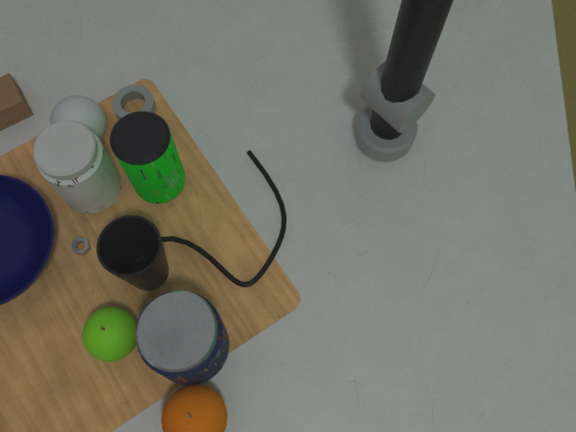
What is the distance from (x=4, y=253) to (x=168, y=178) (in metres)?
0.223

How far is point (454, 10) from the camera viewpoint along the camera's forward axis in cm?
88.6

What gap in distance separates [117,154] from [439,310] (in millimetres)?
410

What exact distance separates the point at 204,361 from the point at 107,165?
260mm

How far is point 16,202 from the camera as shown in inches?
29.82

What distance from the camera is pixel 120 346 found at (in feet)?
2.202

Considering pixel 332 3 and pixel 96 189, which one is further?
pixel 332 3

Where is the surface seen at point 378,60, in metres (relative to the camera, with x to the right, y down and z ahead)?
(0.125, -0.215, 0.856)

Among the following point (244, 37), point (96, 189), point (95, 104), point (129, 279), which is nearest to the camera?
point (129, 279)

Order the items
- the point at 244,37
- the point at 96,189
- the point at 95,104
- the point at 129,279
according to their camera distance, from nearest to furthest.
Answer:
the point at 129,279
the point at 96,189
the point at 95,104
the point at 244,37

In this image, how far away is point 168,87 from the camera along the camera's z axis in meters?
0.838

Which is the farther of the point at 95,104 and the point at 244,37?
the point at 244,37

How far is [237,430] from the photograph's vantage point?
2.253ft

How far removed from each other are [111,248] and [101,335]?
9.4 centimetres

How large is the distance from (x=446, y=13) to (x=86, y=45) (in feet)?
1.715

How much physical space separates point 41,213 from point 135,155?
0.541 feet

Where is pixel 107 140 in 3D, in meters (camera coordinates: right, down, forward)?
(-0.235, -0.098, 0.809)

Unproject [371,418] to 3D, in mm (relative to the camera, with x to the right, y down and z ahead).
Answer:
(93, 226, 692)

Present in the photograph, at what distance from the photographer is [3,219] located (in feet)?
2.507

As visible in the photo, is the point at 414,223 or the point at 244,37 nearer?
the point at 414,223

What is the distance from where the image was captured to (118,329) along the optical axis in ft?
2.201

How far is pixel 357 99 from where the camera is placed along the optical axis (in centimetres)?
83.4

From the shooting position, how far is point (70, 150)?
0.676m
